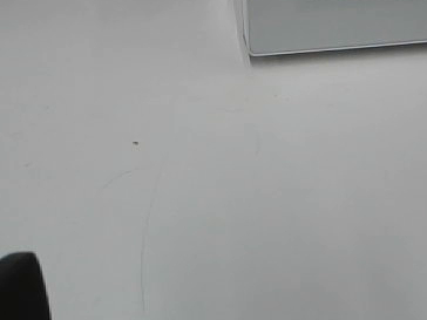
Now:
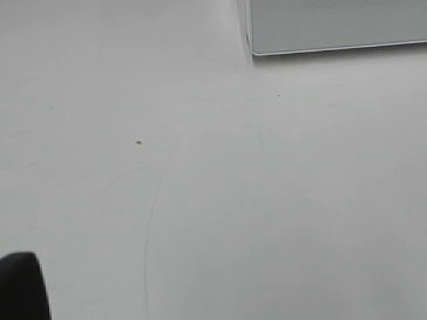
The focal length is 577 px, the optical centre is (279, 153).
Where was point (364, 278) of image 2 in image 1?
[361, 278]
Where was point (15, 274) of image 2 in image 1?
on the gripper
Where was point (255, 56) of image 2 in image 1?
[252, 57]
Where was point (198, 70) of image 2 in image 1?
[196, 71]
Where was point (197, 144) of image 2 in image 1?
[195, 145]
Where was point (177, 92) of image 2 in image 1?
[175, 92]
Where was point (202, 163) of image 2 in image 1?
[199, 163]
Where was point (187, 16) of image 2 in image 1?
[184, 17]
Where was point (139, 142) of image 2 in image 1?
[135, 143]
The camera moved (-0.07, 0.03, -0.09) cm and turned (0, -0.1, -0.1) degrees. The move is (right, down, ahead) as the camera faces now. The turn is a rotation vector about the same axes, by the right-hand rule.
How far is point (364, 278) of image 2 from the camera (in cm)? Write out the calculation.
Same point in image 1: (361, 278)
Lens distortion: small
Without the rotation = (361, 278) rotated by (0, 0.1, 0.1) degrees = (362, 278)
Disparity in x = 362 − 364 = -2 px, too small to triangulate
Estimated depth ≈ 39.4 cm
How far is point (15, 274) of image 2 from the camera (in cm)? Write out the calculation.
Same point in image 1: it moves with the camera, so can't triangulate
Estimated depth ≈ 10.7 cm
